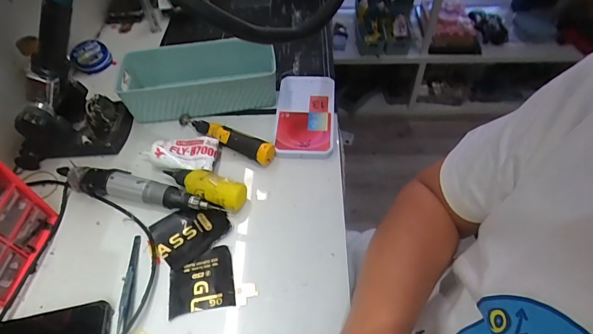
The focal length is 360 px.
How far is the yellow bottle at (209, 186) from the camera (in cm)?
48.2
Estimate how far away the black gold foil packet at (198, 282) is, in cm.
42.4
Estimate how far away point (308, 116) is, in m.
0.562
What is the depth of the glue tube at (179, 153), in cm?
52.3
